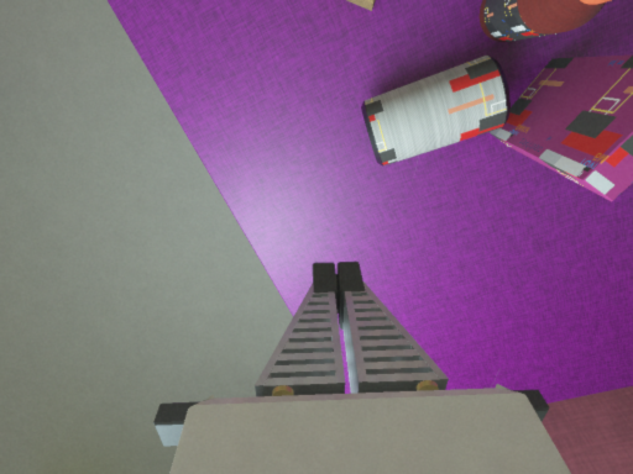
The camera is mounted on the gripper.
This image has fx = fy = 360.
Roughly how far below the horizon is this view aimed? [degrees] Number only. 64
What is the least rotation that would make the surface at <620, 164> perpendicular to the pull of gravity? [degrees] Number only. 0
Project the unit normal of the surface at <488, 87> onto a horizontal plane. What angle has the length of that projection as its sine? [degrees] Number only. 19
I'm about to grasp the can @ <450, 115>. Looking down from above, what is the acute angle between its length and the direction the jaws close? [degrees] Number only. 19
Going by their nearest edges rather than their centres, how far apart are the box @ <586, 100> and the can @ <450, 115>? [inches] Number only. 0.3
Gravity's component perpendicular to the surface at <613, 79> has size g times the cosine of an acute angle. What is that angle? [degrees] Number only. 90
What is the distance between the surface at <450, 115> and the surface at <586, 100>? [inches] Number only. 3.8
